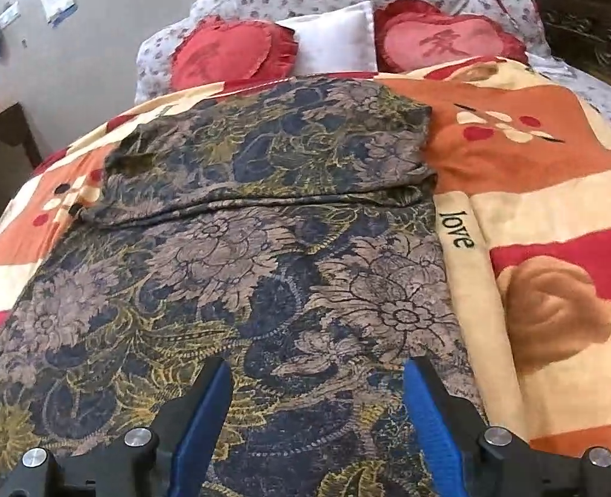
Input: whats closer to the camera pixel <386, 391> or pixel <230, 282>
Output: pixel <386, 391>
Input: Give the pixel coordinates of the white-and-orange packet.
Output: white-and-orange packet not visible
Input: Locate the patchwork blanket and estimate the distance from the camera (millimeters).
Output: <589, 177>, 297mm
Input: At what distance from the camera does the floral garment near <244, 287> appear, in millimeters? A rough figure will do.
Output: approximately 264mm
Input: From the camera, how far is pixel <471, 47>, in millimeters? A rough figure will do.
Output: approximately 773mm
